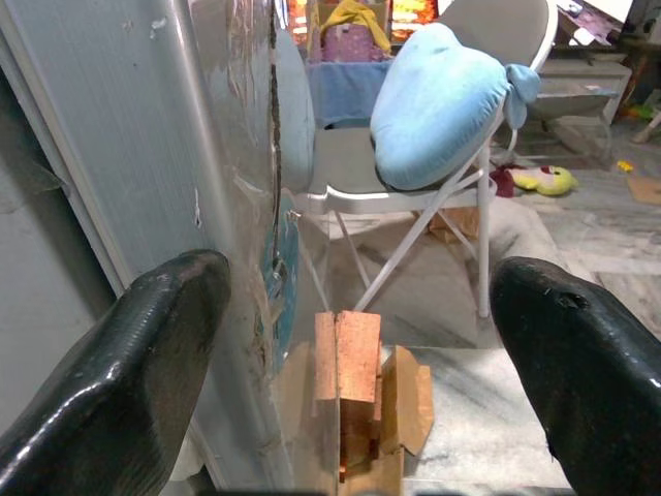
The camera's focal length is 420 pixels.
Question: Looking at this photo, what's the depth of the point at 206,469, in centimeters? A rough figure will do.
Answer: 17

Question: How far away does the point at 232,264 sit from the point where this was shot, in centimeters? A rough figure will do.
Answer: 10

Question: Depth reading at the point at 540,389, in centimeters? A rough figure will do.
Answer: 8

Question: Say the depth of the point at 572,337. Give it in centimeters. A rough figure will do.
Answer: 7

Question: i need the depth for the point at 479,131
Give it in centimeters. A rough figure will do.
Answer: 74

